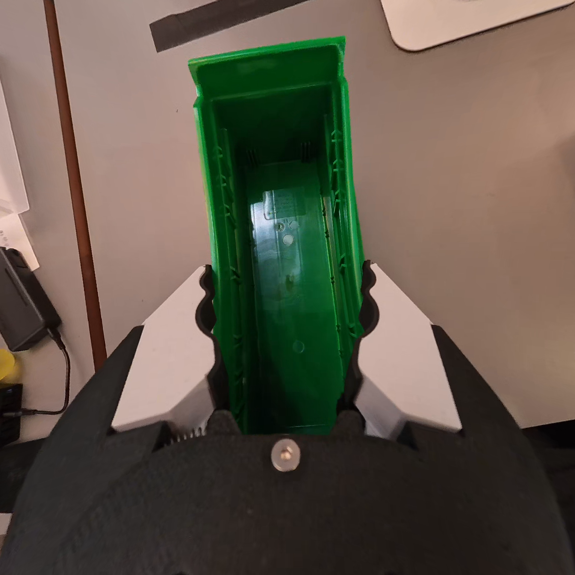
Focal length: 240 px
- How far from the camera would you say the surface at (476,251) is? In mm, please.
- 274 millimetres
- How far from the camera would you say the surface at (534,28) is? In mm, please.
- 289 millimetres
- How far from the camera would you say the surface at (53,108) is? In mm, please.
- 347 millimetres
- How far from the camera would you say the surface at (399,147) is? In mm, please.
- 294 millimetres
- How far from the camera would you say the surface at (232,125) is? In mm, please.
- 206 millimetres
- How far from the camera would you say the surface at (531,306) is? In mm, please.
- 263 millimetres
